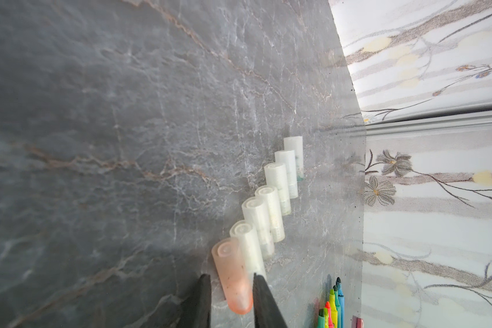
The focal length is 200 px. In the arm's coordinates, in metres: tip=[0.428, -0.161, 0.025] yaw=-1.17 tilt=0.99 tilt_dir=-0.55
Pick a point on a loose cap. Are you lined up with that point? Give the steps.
Loose cap: at (230, 262)
Where the gripper would land if it went straight down: (221, 280)
Error right in the image ~ 0.004 m
Error up in the image ~ 0.008 m
Image right, in the arm's axes = (cos(yaw), sin(yaw)) = (cos(-1.17), sin(-1.17)) = (0.390, -0.921)
Image up, in the arm's axes = (-sin(yaw), cos(yaw)) = (0.921, 0.390)
Move = error right * image right + error up * image up = 0.004 * (0.390, -0.921) + 0.008 * (0.921, 0.390) = (0.009, -0.001) m
New position = tip + move = (0.428, -0.161) + (0.009, -0.001) = (0.437, -0.162) m
Distance to move = sqrt(0.009**2 + (-0.001)**2) = 0.009 m
Lined up (within 0.02 m)? 0.009 < 0.02, so yes
